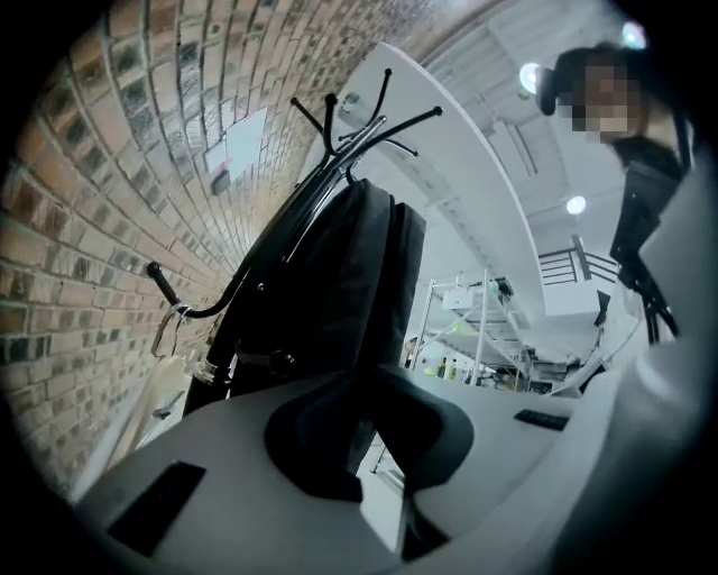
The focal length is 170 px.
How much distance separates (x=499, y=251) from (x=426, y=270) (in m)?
1.333

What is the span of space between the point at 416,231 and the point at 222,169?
29.98 inches

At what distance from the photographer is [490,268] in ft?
7.787

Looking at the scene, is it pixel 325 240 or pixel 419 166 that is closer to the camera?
pixel 325 240

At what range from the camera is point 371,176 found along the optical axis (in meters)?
1.787

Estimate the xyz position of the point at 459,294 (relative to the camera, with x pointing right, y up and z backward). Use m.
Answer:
(0.954, -0.084, -1.482)

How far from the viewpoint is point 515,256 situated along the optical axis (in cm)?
192.0

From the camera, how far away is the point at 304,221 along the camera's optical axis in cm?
22.2

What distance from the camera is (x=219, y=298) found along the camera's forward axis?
131.8 cm

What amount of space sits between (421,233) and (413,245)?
25 mm

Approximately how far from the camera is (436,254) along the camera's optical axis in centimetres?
262.1

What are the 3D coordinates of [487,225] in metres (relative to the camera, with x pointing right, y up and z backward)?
(1.586, 0.757, -1.743)

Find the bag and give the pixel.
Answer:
[325, 281]

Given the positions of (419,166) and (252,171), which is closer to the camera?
(252,171)

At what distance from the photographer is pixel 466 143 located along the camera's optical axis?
1072mm

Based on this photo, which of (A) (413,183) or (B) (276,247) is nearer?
(B) (276,247)

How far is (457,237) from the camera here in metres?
2.144

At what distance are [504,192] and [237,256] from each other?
263.6 centimetres
